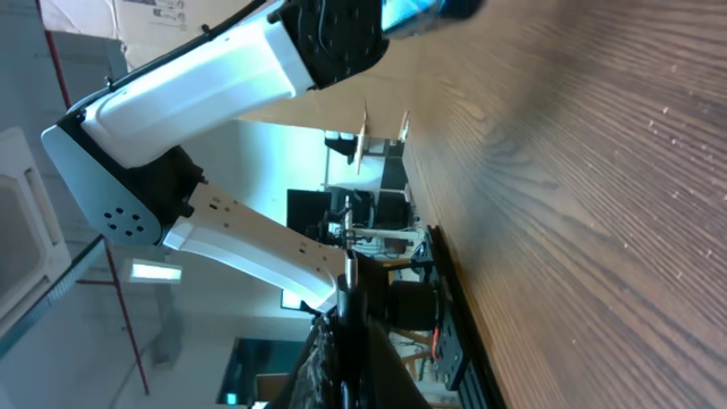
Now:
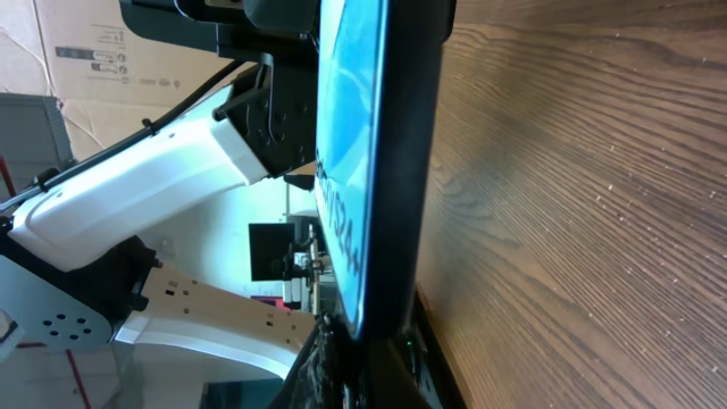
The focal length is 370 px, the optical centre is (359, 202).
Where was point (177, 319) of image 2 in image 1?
[218, 232]
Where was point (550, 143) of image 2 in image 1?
[604, 75]
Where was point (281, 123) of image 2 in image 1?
[329, 27]
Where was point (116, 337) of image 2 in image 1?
[164, 241]
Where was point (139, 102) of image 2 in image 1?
hidden
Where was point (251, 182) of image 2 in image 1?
[297, 92]
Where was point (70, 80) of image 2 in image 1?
[134, 24]
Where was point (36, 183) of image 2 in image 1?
[107, 85]
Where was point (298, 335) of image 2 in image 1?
[328, 266]
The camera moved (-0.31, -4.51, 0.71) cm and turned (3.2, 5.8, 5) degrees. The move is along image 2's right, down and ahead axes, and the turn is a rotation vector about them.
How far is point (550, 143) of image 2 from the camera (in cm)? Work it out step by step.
In image 1: (604, 75)
Lens distortion: small
Corrected for the turn = (604, 75) rotated by (-3.2, -5.8, -5) degrees = (540, 86)
Disparity in y = 86 - 143 = -57 px
Pixels from centre = 86 - 202 = -116 px
Depth = (focal length * move down - pixels from centre * move ahead) / disparity = (370 * (-4.51) - (-116) * 0.71) / (-57) = (-1668.7 - (-82.36)) / (-57) = -1586.34 / (-57) = 27.8 cm
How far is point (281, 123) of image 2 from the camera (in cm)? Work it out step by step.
In image 1: (329, 27)
Lens distortion: small
Corrected for the turn = (329, 27) rotated by (-3.2, -5.8, -5) degrees = (278, 54)
Disparity in y = 54 - 123 = -69 px
Pixels from centre = 54 - 202 = -148 px
Depth = (focal length * move down - pixels from centre * move ahead) / disparity = (370 * (-4.51) - (-148) * 0.71) / (-69) = (-1668.7 - (-105.08)) / (-69) = -1563.62 / (-69) = 22.7 cm
